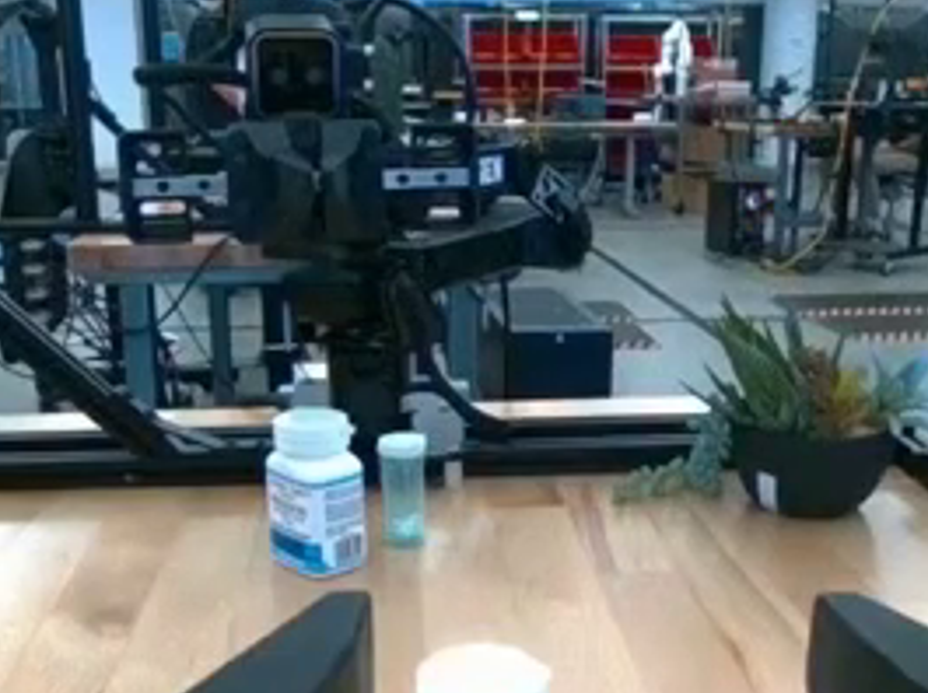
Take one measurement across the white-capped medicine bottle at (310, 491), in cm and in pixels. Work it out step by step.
True span ≈ 5.2 cm
Endpoints: (267, 494), (362, 489)
Span in the image = √((362 - 267)² + (494 - 489)²) = 95 px
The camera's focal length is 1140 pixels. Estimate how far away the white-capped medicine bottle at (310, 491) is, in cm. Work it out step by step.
Distance from the camera = focal length · true span / span in the image = 1140 · 5.2 / 95 = 62.4 cm
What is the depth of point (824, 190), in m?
5.25
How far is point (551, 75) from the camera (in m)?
5.05
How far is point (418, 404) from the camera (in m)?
0.82
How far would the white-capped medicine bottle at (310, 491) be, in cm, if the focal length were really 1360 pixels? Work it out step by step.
Distance from the camera = focal length · true span / span in the image = 1360 · 5.2 / 95 = 74.4 cm
